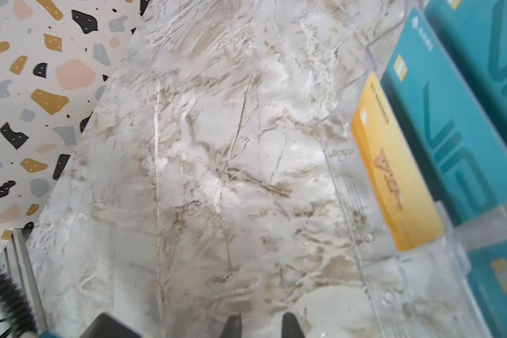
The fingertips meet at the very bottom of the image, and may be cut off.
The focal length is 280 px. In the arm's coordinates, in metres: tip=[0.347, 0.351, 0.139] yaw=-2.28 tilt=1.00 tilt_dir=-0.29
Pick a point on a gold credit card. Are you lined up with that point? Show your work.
Gold credit card: at (410, 216)
Going straight down, the gripper lands at: (354, 314)
Offset right in the image: about 0.049 m
Offset up in the image: about 0.043 m
Image right, in the arm's axes = (cos(yaw), sin(yaw)) = (cos(-2.28), sin(-2.28)) = (-0.651, -0.759)
Image up, in the arm's axes = (-sin(yaw), cos(yaw)) = (0.759, -0.651)
Move = offset right * image right + offset up * image up = 0.049 * (-0.651, -0.759) + 0.043 * (0.759, -0.651) = (0.001, -0.065) m
Target = tip + move = (0.347, 0.351) + (0.001, -0.065) = (0.348, 0.286) m
Length of the move = sqrt(0.001^2 + (-0.065)^2) = 0.065 m
Lined up (within 0.02 m)? 0.065 >= 0.02, so no
